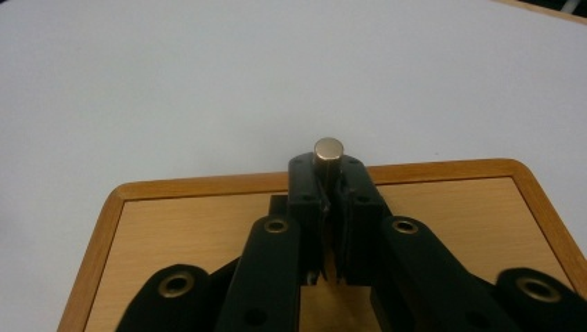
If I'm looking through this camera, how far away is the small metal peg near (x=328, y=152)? Close to 8.3 cm.
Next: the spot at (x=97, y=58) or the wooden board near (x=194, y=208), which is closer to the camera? The wooden board near (x=194, y=208) is closer to the camera.
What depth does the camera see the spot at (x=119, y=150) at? The depth is 16.6 cm.
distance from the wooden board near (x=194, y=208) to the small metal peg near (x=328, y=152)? Approximately 4.8 cm.
